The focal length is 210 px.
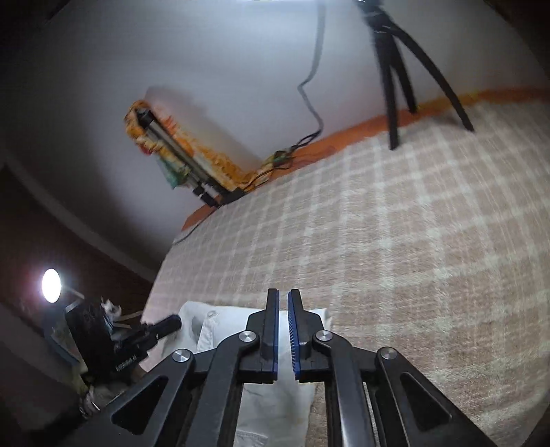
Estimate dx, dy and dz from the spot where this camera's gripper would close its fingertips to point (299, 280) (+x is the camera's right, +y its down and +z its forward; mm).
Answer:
(22, 7, 89)

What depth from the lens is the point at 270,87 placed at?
29.8 cm

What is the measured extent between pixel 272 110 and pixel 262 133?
5.6 cm

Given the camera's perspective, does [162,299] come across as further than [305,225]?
Yes

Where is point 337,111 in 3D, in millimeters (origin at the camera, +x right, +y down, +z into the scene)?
(106, -223, 314)

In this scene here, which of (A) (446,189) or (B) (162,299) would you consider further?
(B) (162,299)

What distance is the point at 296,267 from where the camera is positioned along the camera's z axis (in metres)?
0.231

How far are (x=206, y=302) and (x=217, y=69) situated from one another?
1.283 ft

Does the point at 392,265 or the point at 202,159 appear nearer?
the point at 392,265

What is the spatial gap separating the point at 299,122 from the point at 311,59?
0.126 meters

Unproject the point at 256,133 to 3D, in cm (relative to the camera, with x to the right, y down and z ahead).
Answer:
(-4.2, -20.8, 38.2)

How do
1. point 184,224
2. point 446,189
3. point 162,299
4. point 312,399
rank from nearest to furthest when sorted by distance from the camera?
point 312,399
point 446,189
point 162,299
point 184,224

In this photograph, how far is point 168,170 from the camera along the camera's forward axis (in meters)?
0.410

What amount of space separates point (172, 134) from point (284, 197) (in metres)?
0.293

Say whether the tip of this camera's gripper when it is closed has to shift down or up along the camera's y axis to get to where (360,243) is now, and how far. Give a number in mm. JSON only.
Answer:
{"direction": "up", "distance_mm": 31}

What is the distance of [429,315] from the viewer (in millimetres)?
121

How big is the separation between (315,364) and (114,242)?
126.8cm

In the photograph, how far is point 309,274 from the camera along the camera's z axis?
0.215m

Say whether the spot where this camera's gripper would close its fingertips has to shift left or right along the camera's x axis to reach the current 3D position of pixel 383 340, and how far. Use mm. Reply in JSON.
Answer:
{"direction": "right", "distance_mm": 79}

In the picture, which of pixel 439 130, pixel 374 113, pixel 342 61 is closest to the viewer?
pixel 439 130

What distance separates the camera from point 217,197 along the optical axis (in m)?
0.496

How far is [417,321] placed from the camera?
12.5 cm

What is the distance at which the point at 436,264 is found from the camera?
0.452ft

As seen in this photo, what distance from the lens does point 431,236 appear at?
15.2cm

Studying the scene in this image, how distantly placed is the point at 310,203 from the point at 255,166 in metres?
0.224

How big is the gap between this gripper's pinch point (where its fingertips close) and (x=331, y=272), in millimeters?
87

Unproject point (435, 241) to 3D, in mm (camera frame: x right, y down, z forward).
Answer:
(138, 2, 148)
